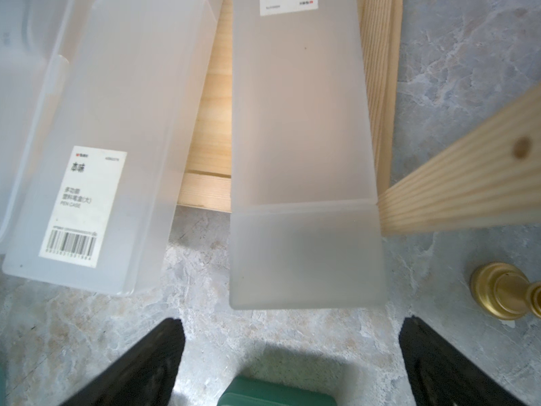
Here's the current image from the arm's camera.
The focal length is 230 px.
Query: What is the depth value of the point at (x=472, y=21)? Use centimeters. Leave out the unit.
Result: 15.6
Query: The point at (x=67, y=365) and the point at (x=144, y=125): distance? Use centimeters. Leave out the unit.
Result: 15.9
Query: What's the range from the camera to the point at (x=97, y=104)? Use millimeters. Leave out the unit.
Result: 133
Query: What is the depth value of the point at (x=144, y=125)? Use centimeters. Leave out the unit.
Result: 12.8
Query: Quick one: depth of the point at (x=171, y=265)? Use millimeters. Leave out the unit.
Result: 163
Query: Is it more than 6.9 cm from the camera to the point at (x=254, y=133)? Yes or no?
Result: yes
